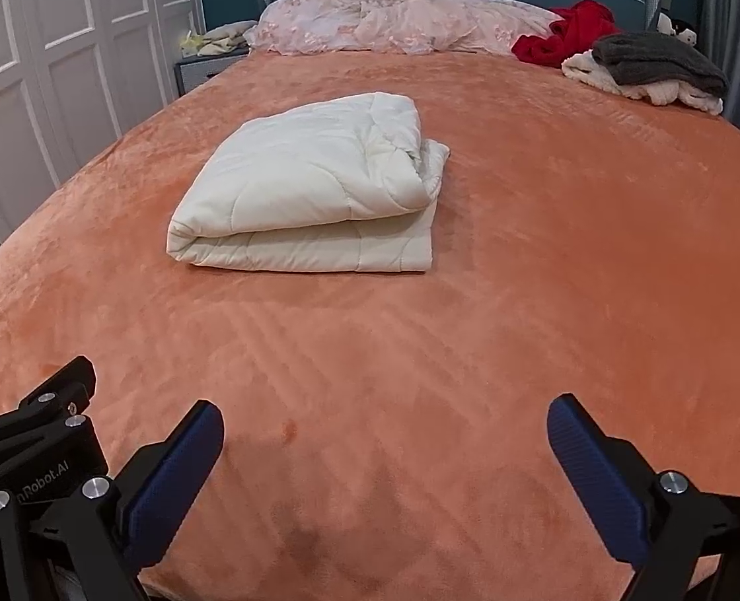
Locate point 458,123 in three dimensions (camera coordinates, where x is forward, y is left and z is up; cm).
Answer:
(65.0, -15.3, 30.7)

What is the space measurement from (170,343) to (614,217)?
0.502 m

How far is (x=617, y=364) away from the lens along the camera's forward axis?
10.99 inches

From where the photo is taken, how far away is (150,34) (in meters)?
1.376

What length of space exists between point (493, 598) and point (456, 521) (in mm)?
54

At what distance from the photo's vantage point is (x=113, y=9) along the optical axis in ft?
3.564

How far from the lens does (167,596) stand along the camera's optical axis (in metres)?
0.185

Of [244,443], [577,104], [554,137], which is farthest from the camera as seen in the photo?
[577,104]

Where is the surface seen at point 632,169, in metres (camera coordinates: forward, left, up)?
(0.532, -0.420, 0.207)

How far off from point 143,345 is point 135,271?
0.118 metres

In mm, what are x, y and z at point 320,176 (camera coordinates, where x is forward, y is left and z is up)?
(325, 42, 102)

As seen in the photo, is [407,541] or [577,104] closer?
[407,541]

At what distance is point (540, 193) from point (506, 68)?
0.784m

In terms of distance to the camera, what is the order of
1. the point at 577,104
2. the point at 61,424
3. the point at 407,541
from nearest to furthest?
1. the point at 61,424
2. the point at 407,541
3. the point at 577,104

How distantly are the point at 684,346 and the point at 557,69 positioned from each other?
114.4cm

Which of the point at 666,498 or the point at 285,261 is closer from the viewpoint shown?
the point at 666,498

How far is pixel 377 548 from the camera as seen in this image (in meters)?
0.203

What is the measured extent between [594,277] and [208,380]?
0.357 metres

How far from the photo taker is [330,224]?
14.10 inches

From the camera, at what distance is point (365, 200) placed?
32.2cm

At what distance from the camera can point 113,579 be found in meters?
0.048

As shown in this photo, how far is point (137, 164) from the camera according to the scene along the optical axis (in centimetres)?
60.5

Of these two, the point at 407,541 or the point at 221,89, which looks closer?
the point at 407,541
